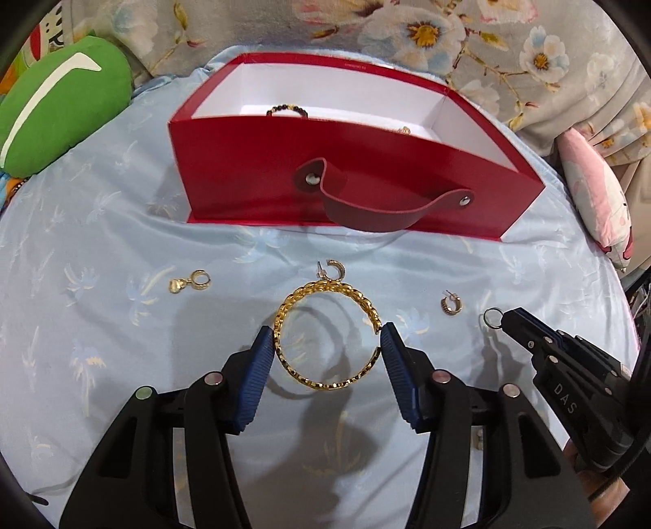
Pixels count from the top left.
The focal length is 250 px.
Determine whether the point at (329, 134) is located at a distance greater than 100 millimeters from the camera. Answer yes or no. Yes
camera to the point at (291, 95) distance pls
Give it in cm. The z-distance from the camera to the point at (291, 95) is 31 centimeters.
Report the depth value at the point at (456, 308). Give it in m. The estimated depth of the point at (456, 308) from the camera is 0.18 meters.
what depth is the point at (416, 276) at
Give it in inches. The point at (416, 276) has a depth from the camera of 7 inches.
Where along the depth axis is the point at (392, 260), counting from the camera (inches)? From the viewpoint of this photo, the point at (392, 260) is 8 inches away.
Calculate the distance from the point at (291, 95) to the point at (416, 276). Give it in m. Between the point at (291, 95) and the point at (416, 276), the distance is 0.31 meters.
